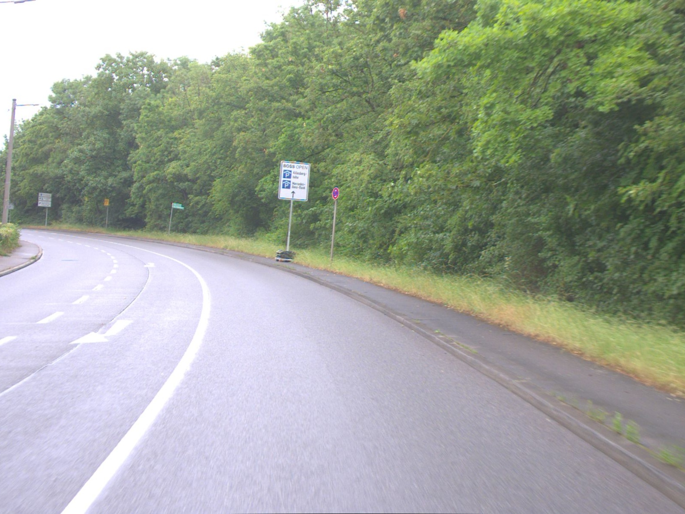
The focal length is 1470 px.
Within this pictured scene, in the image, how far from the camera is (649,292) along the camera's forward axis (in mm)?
24587

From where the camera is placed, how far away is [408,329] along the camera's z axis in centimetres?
2269

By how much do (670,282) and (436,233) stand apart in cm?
2184

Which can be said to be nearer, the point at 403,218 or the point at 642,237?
the point at 642,237

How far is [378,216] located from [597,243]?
97.3 ft

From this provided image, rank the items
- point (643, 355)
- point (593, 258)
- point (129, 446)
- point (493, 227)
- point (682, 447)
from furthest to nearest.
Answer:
point (493, 227) → point (593, 258) → point (643, 355) → point (129, 446) → point (682, 447)

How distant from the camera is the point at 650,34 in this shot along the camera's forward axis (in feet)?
70.3

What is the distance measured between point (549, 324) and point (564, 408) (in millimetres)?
8197

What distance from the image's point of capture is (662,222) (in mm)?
22069

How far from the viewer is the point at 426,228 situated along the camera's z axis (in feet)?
143

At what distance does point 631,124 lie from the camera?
71.4 feet

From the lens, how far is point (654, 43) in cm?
2071

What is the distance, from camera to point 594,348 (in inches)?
681

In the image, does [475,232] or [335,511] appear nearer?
[335,511]

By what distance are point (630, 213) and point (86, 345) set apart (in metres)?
9.05

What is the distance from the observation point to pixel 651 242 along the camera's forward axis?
72.5ft

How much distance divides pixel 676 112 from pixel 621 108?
79cm

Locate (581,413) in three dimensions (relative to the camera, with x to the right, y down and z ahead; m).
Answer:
(1.90, 1.24, 11.65)

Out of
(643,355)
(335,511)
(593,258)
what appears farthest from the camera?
(593,258)

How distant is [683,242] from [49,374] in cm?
1057

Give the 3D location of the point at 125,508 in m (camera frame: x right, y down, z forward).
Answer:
(-1.19, 1.37, 8.08)

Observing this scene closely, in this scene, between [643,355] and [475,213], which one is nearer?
[643,355]

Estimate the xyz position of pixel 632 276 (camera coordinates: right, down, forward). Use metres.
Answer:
(4.42, 0.30, 22.29)
